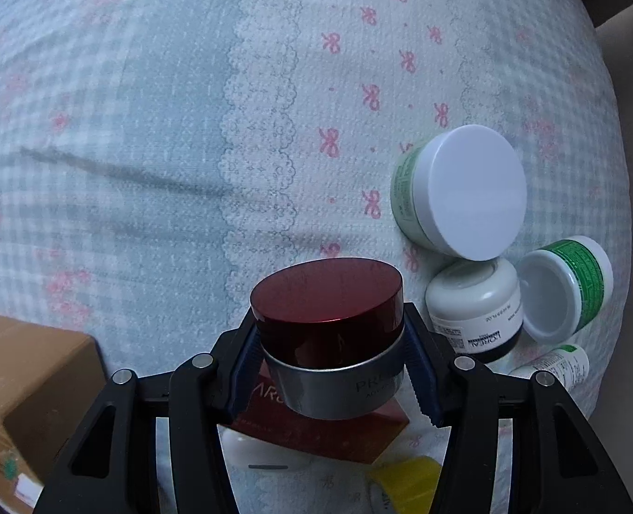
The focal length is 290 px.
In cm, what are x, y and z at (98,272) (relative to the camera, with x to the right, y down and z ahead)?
(-12.4, 1.1, 12.8)

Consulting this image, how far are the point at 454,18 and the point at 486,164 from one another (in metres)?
0.132

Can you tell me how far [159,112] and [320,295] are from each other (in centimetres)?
12.5

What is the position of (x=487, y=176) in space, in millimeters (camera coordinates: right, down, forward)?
(83, -38, 117)

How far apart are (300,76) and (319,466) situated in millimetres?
253

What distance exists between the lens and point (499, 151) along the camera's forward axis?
0.381 feet

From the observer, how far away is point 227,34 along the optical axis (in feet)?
0.388

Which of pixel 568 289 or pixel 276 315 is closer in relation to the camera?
pixel 276 315

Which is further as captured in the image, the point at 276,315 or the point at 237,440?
the point at 237,440

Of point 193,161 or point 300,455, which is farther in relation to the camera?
point 300,455

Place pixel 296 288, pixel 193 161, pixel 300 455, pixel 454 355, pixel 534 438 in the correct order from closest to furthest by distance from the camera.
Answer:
pixel 534 438
pixel 454 355
pixel 296 288
pixel 193 161
pixel 300 455

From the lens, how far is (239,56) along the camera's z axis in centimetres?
12.2

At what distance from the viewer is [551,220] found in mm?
170

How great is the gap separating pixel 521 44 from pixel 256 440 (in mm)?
367

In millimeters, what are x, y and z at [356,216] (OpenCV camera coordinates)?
(21, -21, 147)

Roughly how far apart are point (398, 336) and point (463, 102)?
5.94 inches

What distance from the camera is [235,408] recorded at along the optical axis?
0.070 meters

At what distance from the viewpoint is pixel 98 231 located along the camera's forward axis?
0.409 ft

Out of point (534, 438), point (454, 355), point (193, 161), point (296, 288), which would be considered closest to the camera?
point (534, 438)

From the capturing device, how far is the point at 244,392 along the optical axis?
0.080 m

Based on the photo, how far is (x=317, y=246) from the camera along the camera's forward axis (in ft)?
0.478

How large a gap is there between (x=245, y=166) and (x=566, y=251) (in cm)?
19.9

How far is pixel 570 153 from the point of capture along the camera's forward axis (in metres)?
0.168
